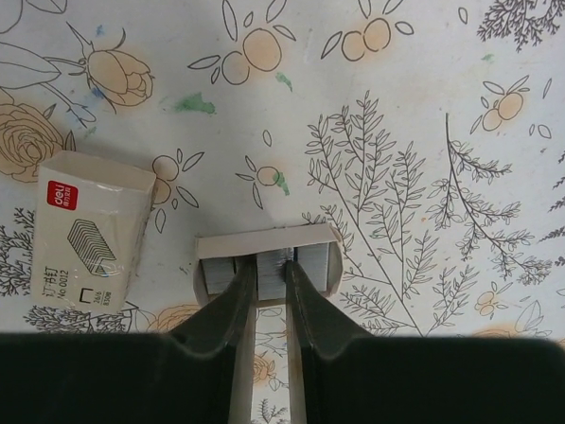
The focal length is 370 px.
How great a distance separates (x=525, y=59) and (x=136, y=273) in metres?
0.166

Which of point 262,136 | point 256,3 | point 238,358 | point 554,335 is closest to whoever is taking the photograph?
point 238,358

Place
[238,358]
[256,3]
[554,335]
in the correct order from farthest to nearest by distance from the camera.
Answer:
[554,335]
[256,3]
[238,358]

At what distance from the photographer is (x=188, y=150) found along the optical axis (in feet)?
0.420

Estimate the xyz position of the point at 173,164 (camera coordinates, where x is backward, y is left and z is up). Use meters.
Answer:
(-0.130, 0.038, 0.017)

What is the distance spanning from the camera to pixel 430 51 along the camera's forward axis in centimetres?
12.4

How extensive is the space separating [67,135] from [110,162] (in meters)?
0.015

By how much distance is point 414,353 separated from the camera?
3.2 cm

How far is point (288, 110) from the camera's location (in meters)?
0.126

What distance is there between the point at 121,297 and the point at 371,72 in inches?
4.67

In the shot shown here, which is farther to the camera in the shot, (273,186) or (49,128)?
(273,186)

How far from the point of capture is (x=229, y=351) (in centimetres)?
6.1

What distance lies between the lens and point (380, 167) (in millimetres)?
144

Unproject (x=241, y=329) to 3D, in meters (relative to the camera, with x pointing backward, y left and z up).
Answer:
(-0.079, 0.009, -0.025)

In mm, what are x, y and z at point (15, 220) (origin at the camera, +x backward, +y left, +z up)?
(-130, 96, -3)

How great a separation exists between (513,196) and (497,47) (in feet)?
0.219

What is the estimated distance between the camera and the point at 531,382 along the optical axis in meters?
0.031

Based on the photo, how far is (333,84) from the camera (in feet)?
0.408

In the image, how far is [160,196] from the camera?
135mm

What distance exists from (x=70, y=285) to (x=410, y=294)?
150 mm

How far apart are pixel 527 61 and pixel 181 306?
0.165 m

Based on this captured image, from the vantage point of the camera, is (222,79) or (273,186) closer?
(222,79)

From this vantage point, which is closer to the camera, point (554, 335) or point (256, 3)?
point (256, 3)
